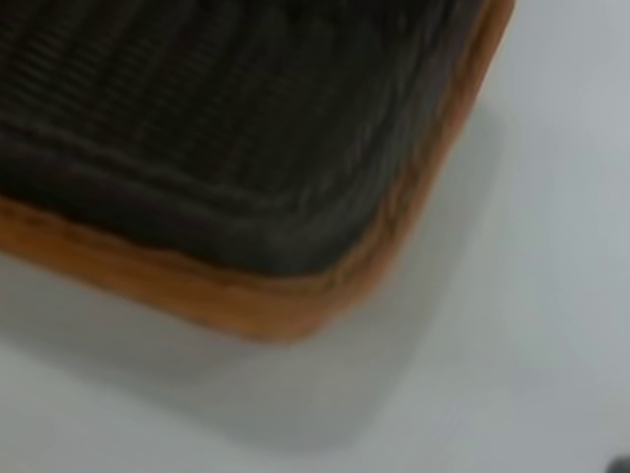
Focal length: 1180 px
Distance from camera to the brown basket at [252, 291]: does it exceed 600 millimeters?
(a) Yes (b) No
b

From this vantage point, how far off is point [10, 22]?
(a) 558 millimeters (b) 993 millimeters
a

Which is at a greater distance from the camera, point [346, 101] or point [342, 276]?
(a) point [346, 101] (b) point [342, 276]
a

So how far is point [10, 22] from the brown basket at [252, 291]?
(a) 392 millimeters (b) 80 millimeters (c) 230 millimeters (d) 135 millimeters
c

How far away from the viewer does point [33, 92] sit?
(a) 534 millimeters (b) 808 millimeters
a

